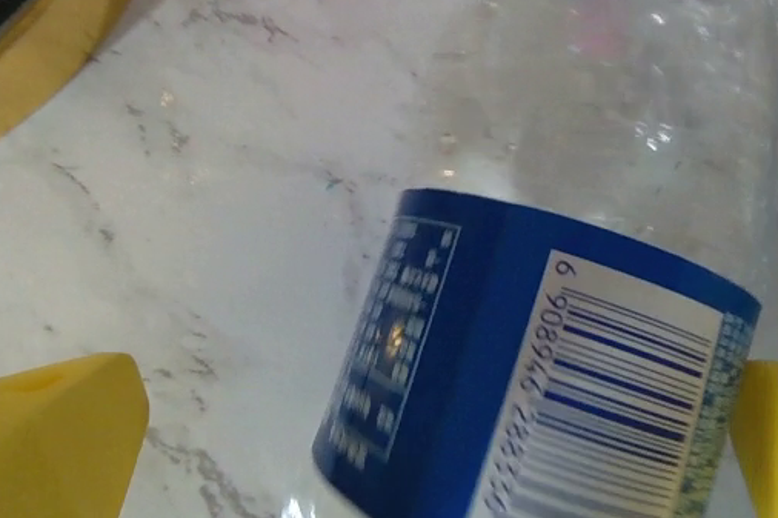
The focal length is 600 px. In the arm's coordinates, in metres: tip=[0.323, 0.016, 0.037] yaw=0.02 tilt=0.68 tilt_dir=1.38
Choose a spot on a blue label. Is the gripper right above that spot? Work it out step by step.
Blue label: pixel (526, 420)
Going straight down, the gripper lands at: (436, 389)
Error right in the picture ~ 0.006 m
Error up in the picture ~ 0.002 m
Picture right, in the arm's axes = (cos(yaw), sin(yaw)) = (cos(0.02), sin(0.02)) = (1.000, 0.020)
Picture up, in the arm's axes = (-sin(yaw), cos(yaw)) = (-0.020, 1.000)
Move = error right * picture right + error up * picture up = 0.006 * (1.000, 0.020) + 0.002 * (-0.020, 1.000) = (0.006, 0.002) m
Goal = tip + move = (0.323, 0.016) + (0.006, 0.002) = (0.329, 0.018) m
Distance to move = sqrt(0.006**2 + 0.002**2) = 0.006 m
Lined up (within 0.02 m)? 0.006 < 0.02, so yes
